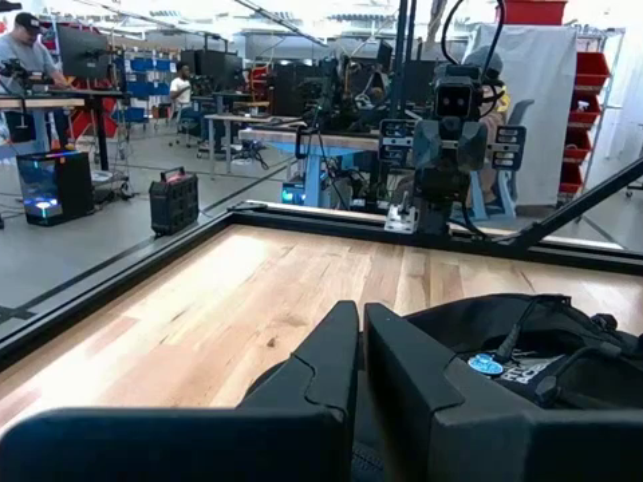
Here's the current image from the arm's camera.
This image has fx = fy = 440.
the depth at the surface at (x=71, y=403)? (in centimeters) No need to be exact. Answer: 35 centimeters
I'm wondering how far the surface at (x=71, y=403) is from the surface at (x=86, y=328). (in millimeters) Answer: 121 millimeters
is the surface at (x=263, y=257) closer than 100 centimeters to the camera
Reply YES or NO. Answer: YES
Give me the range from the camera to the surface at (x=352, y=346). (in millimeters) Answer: 78 millimeters
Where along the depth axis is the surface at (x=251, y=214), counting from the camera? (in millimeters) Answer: 813 millimeters
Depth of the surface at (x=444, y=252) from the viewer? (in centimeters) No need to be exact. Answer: 72 centimeters
